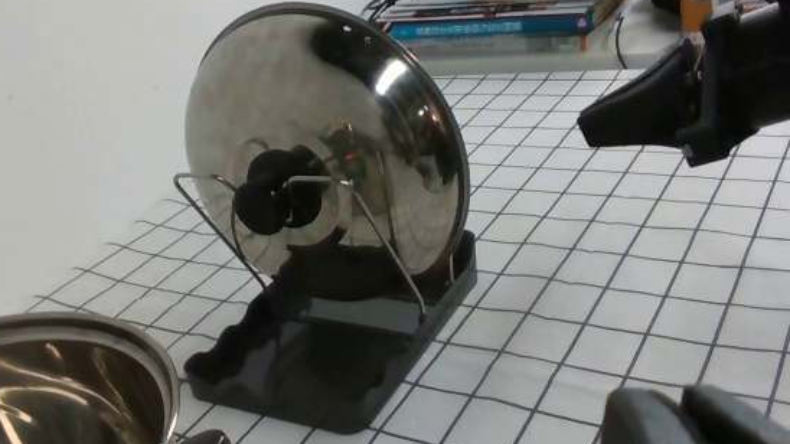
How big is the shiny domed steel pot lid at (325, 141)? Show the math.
True span ≈ 17.9 cm
Edges: (311, 5), (340, 279)
Span in the image = √((340 − 311)² + (279 − 5)²) = 276 px
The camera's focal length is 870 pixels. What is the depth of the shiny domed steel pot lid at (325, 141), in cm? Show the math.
Depth = focal length × true span ÷ span in the image = 870 × 17.9 ÷ 276 = 56.4 cm
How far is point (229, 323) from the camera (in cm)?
65.5
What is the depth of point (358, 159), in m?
0.520
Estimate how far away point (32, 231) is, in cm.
75.1
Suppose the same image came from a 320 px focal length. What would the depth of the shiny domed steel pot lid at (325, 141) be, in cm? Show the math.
Depth = focal length × true span ÷ span in the image = 320 × 17.9 ÷ 276 = 20.8 cm
